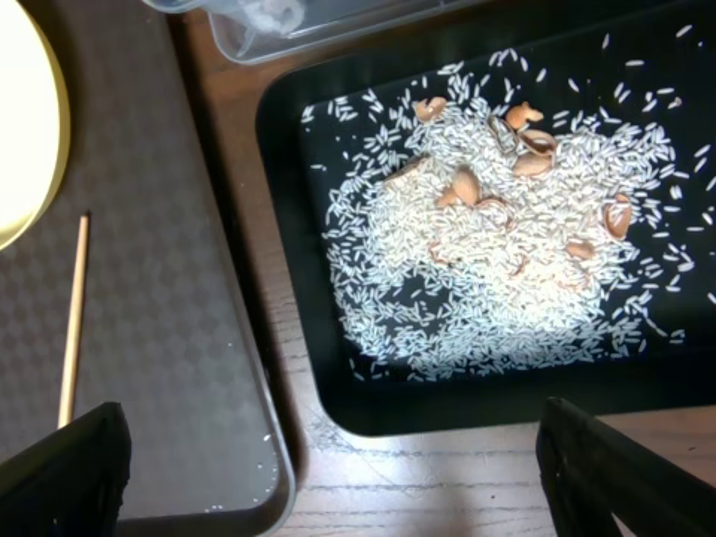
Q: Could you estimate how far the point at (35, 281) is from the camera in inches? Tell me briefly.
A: Depth: 12.4 inches.
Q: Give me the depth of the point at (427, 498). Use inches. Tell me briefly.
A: 11.7 inches from the camera.
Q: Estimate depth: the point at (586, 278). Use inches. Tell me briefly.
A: 10.0 inches or so.
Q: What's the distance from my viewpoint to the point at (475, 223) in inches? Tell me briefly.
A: I'd estimate 10.2 inches.
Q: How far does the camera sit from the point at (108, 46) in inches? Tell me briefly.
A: Roughly 10.9 inches from the viewpoint.
